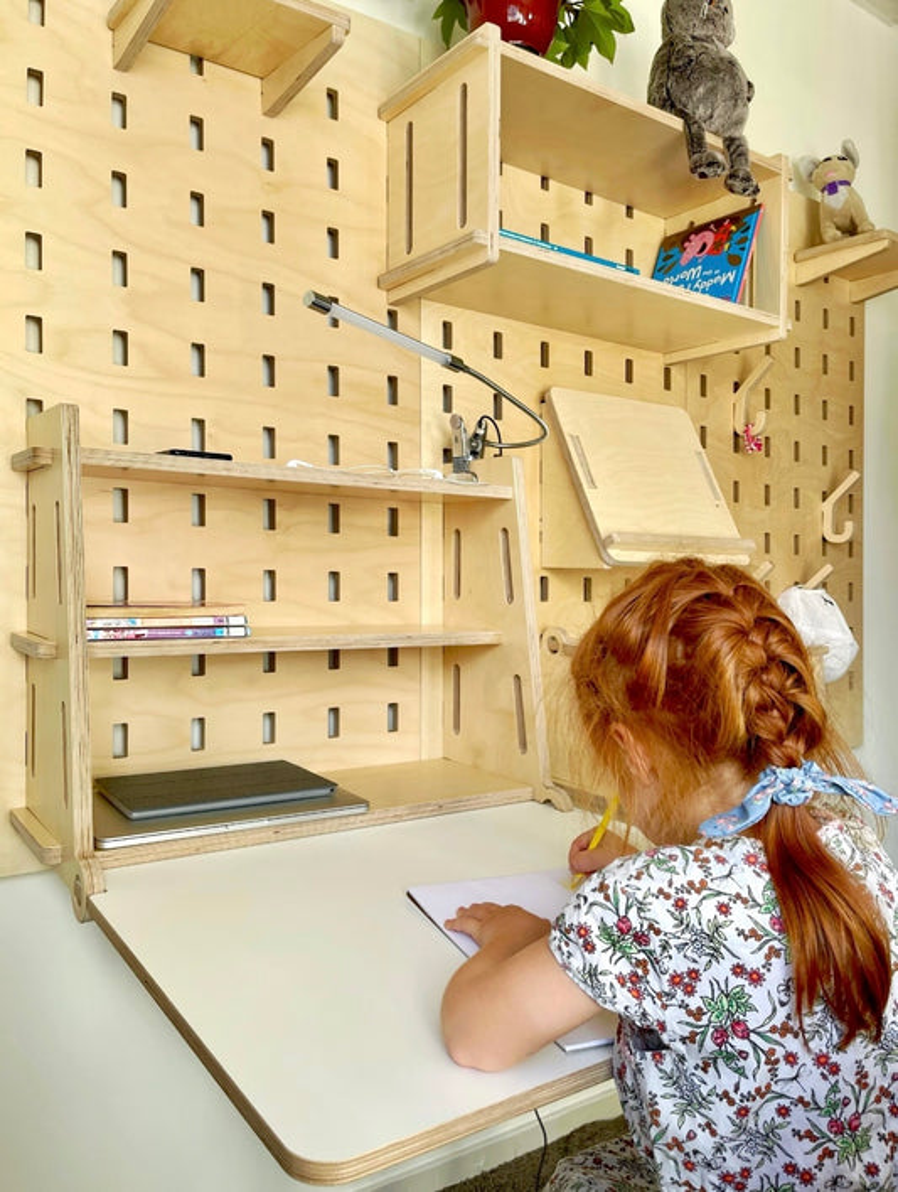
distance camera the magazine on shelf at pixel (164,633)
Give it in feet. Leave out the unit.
6
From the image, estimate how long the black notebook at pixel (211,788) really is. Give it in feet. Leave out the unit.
1
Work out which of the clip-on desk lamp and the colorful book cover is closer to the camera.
clip-on desk lamp
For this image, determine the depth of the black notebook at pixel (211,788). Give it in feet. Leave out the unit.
6
